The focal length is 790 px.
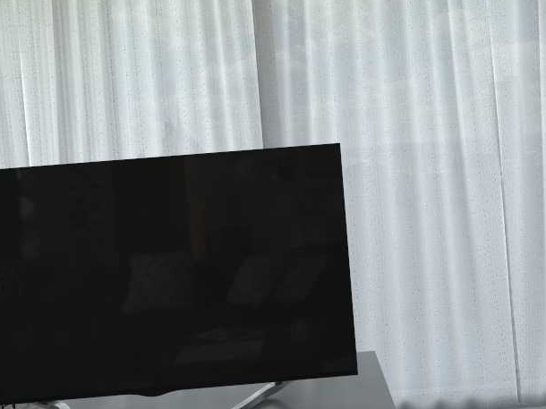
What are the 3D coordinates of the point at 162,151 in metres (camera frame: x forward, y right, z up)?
(3.76, -0.52, 0.25)

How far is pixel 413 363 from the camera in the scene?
370 cm

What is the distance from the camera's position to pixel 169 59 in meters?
3.72

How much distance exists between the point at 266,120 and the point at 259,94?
0.42 ft

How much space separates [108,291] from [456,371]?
1.93 m

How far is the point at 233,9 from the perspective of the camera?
3.74m

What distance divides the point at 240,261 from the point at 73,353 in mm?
565

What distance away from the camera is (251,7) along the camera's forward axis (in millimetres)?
3711

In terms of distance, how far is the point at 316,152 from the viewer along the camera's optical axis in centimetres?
237

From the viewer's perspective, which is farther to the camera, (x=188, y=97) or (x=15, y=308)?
(x=188, y=97)

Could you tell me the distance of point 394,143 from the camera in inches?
145

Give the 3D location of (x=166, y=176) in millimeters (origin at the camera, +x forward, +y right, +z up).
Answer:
(2394, -318, 84)

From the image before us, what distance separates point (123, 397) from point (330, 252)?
0.90 metres

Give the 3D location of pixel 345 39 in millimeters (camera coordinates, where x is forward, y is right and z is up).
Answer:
(3625, 333, 762)

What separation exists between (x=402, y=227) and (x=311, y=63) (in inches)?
34.9

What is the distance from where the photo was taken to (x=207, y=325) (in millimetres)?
2404

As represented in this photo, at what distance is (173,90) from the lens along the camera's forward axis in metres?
3.73

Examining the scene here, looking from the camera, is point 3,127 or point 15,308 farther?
point 3,127

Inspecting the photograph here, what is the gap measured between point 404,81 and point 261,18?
73 centimetres

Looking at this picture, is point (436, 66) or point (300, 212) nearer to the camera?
point (300, 212)

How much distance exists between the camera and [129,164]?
2397mm
